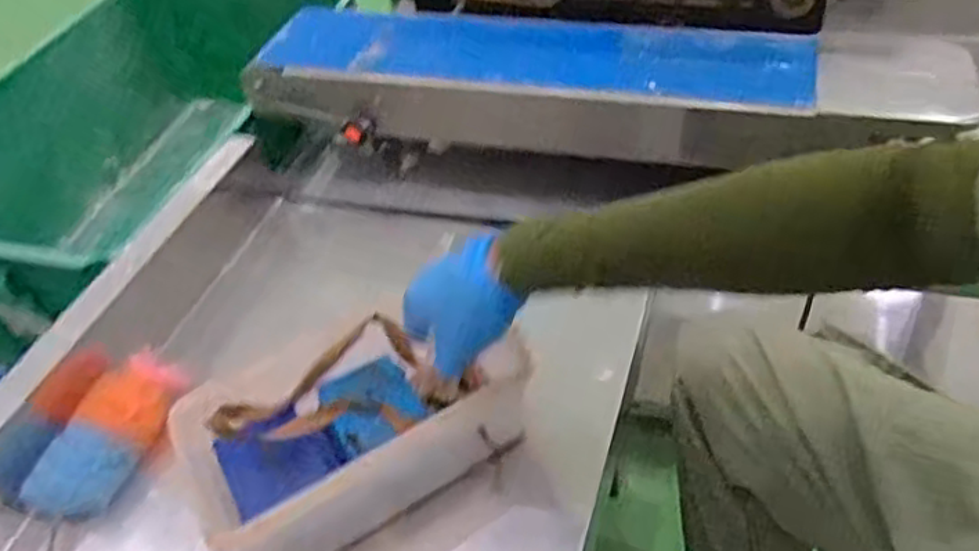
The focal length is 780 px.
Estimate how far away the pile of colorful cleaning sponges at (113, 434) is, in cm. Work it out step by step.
Edges: (162, 361), (49, 517)
Actual size: about 17.2 cm
Apparent size = sqrt((162 - 49)^2 + (517 - 361)^2) = 193 px
Distance from the camera = focal length * actual size / apparent size = 780 * 17.2 / 193 = 69.5 cm
